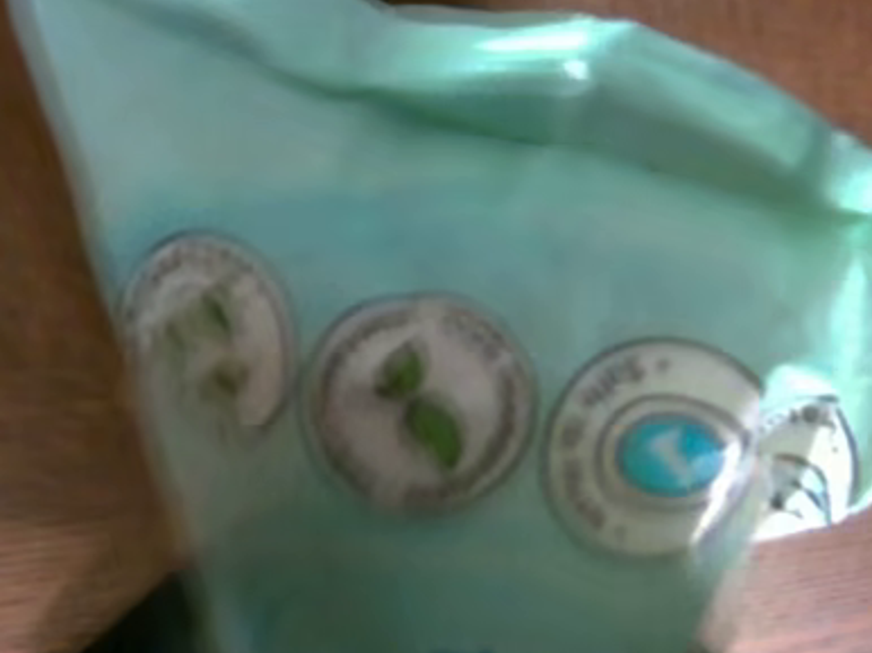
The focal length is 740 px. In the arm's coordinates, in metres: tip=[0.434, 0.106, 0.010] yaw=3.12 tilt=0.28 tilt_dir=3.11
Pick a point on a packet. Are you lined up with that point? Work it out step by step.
Packet: at (561, 324)
Where the gripper would land: (358, 510)
Offset right in the image ≈ 0.021 m
Offset up in the image ≈ 0.035 m
Image right, in the arm's axes = (cos(yaw), sin(yaw)) = (cos(3.12), sin(3.12)) = (-1.000, 0.022)
Image up, in the arm's axes = (-sin(yaw), cos(yaw)) = (-0.022, -1.000)
Move = offset right × image right + offset up × image up = 0.021 × (-1.000, 0.022) + 0.035 × (-0.022, -1.000) = (-0.022, -0.035) m
New position = tip + move = (0.434, 0.106) + (-0.022, -0.035) = (0.412, 0.071) m
Length of the move = √((-0.022)² + (-0.035)²) = 0.041 m
Lined up (within 0.02 m)? 0.041 ≥ 0.02, so no
